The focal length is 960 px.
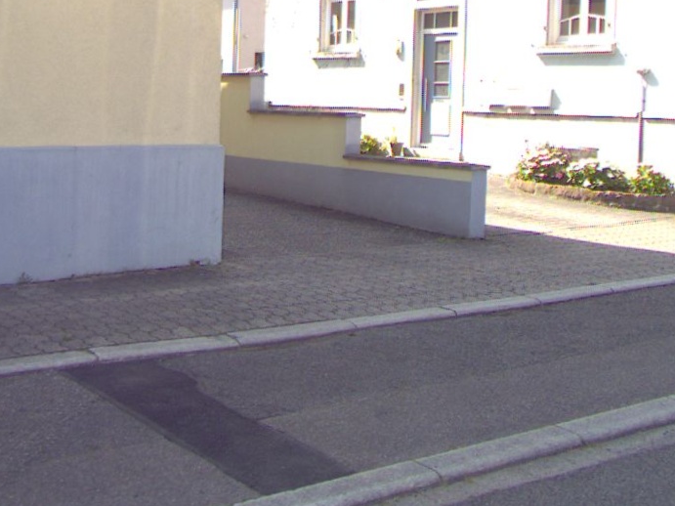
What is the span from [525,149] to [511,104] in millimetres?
1487

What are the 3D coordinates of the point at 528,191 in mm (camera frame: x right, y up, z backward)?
(2764, 907, -15000)

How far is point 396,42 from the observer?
18.8 meters

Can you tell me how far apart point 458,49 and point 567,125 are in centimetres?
255

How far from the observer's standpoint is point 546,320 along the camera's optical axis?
287 inches

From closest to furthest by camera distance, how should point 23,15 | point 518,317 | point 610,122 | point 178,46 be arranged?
point 23,15
point 518,317
point 178,46
point 610,122

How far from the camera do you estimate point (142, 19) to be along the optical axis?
759 cm

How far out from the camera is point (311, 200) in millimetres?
12668

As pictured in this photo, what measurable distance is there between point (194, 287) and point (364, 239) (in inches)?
119

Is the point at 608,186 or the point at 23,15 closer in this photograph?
the point at 23,15

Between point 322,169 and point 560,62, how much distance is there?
574 cm

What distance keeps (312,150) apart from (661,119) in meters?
5.74

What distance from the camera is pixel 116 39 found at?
7433 mm

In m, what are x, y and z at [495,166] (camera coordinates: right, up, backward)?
(2.65, 1.48, -17.34)

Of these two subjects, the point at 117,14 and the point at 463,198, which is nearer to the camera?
the point at 117,14

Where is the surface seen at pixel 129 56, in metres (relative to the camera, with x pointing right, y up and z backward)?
(-1.68, 1.52, -7.54)

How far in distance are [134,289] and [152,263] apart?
0.60 meters

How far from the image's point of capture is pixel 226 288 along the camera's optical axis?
7.35 metres

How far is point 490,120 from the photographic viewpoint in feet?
57.0

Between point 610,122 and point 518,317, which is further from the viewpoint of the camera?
point 610,122

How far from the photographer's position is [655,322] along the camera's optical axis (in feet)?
24.6

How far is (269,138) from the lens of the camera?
13.2 meters

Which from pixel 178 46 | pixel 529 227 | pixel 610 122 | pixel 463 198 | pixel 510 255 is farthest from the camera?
pixel 610 122
